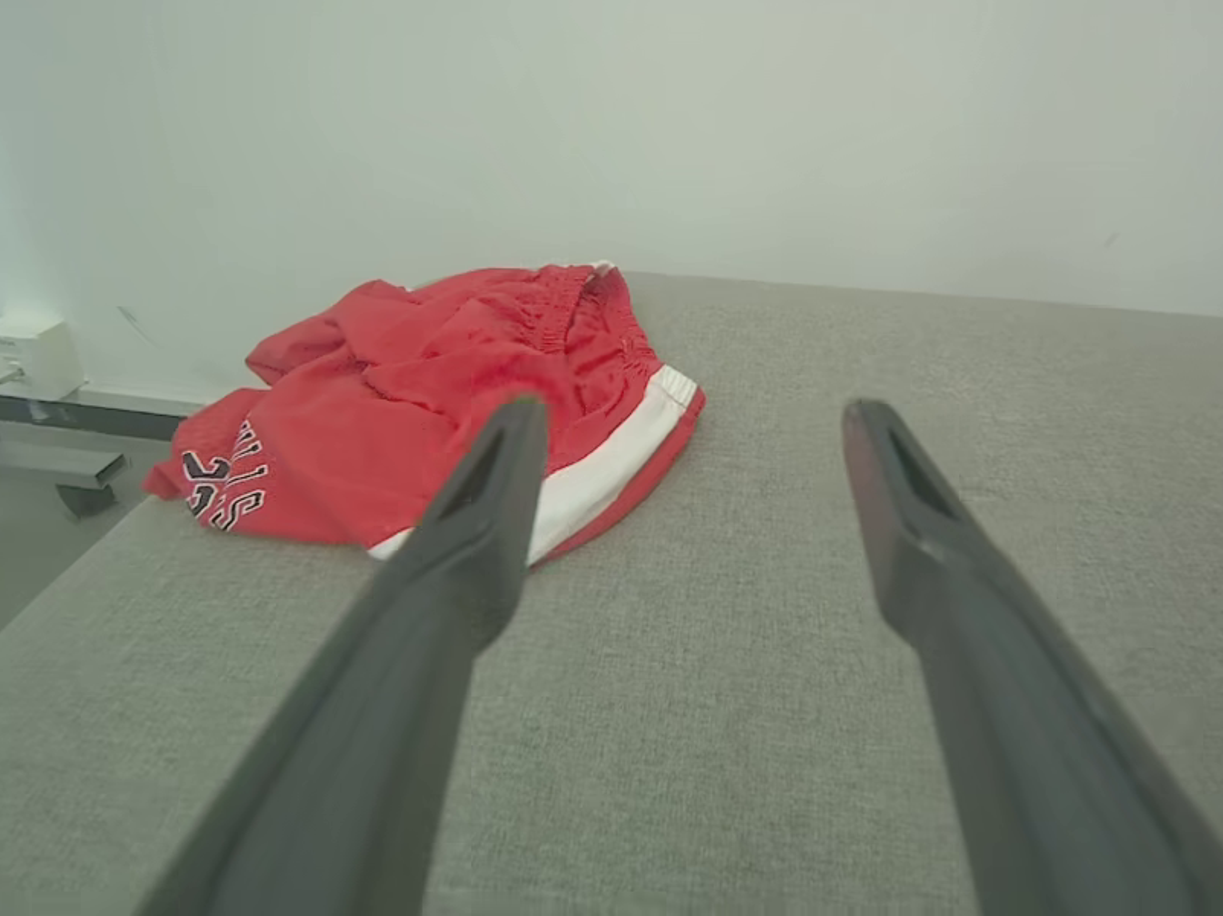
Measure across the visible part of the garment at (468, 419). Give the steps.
Physical span ~ 24.5 cm
Edge pixels: (176, 436), (703, 407)
Span in pixels = sqrt((703 - 176)**2 + (436 - 407)**2) = 528 px
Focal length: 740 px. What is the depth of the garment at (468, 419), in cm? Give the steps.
Distance = focal length * physical span / span in pixels = 740 * 24.5 / 528 = 34.3 cm
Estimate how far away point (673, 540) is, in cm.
28.3
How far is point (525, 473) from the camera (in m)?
0.095
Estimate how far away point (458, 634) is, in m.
0.079
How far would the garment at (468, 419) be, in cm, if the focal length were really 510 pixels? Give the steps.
Distance = focal length * physical span / span in pixels = 510 * 24.5 / 528 = 23.7 cm
